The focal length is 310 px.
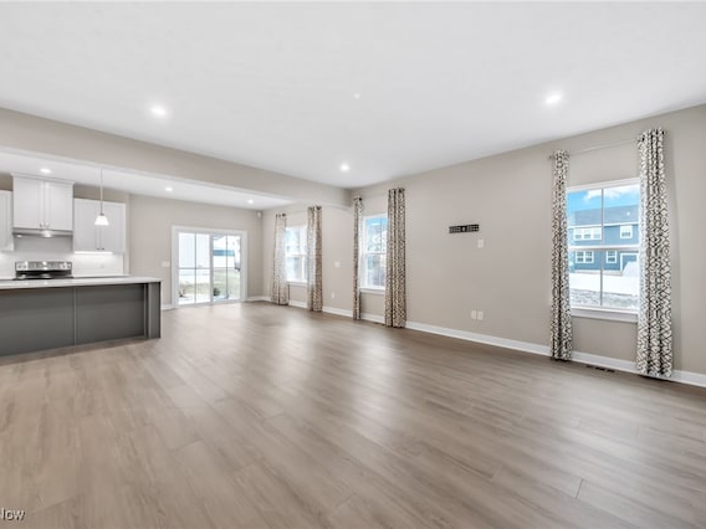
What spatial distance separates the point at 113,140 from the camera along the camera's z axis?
13.0 feet

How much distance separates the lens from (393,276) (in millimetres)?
6133

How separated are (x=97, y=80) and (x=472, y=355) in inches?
202

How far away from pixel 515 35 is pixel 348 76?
1.31 meters

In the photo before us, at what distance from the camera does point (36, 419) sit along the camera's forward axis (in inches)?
96.7

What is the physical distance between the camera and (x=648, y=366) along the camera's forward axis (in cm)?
346

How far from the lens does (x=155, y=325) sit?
5084mm

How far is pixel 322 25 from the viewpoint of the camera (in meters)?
2.15

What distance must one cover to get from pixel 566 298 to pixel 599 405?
1593 mm

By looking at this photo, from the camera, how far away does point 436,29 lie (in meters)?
2.18

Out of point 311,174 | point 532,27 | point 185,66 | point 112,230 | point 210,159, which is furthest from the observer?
point 112,230

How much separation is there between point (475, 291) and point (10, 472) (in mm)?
5194

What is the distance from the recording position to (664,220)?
338 centimetres

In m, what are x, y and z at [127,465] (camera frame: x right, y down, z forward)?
(-1.40, 1.25, 1.91)

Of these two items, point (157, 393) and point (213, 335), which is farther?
point (213, 335)

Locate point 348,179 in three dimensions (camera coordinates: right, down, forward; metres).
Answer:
(-0.09, -1.72, 6.25)

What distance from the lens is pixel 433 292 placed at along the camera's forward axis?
18.3 feet

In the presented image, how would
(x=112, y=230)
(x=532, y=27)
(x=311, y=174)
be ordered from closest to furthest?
(x=532, y=27) < (x=311, y=174) < (x=112, y=230)

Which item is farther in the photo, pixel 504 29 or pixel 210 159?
pixel 210 159

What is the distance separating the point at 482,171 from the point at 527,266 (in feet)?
5.39

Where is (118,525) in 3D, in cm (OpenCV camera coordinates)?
(-112, 125, 147)

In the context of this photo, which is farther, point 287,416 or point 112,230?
point 112,230

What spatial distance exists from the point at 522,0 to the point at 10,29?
3507mm
